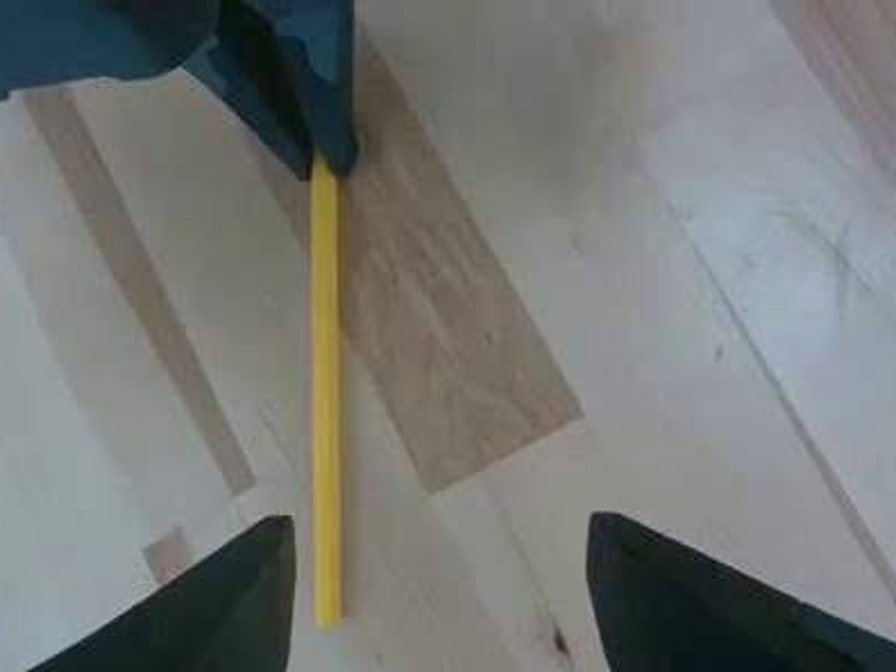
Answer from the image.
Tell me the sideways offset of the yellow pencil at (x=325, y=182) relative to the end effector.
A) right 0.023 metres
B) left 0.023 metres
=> B
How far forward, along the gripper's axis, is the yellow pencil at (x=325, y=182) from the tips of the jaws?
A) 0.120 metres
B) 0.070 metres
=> A
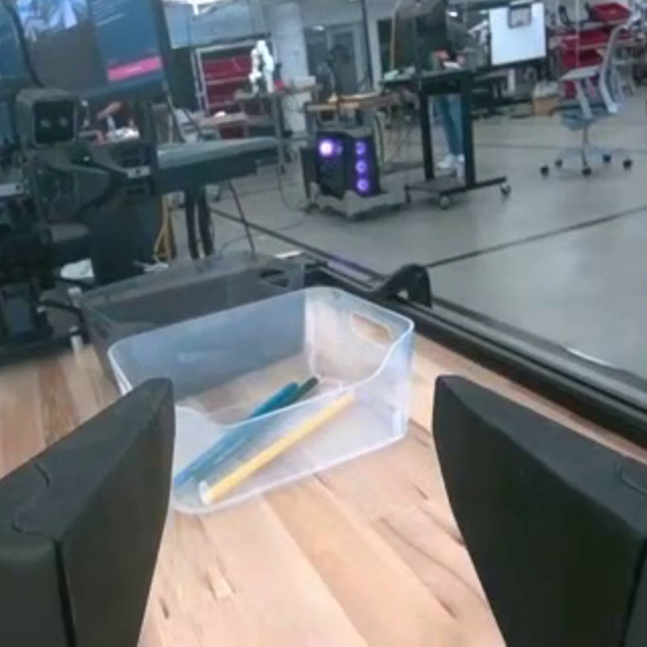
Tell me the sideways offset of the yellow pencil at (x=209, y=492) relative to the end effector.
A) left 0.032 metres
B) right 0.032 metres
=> A
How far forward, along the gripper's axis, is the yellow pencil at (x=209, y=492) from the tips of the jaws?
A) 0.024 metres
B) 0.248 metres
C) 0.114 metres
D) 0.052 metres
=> B
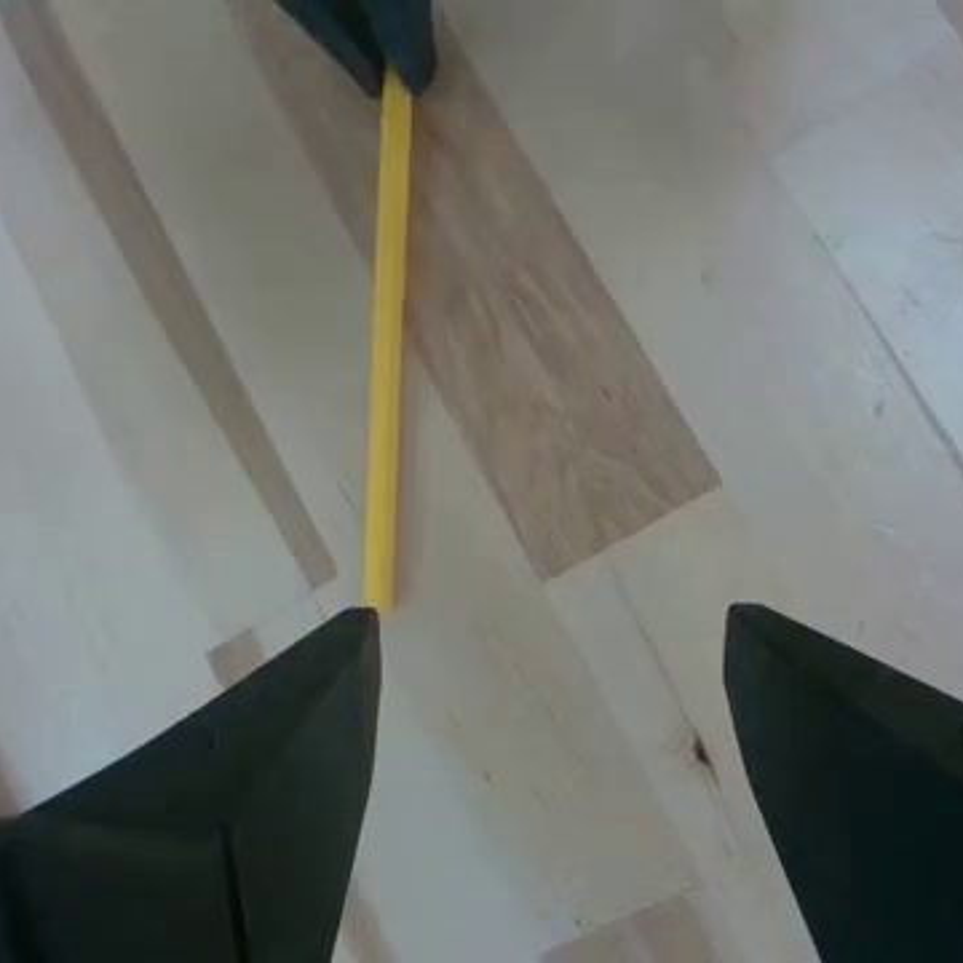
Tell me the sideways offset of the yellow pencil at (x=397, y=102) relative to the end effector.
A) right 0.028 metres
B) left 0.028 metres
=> B
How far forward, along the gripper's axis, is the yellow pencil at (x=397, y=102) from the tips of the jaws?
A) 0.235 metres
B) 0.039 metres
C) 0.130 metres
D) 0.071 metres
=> C
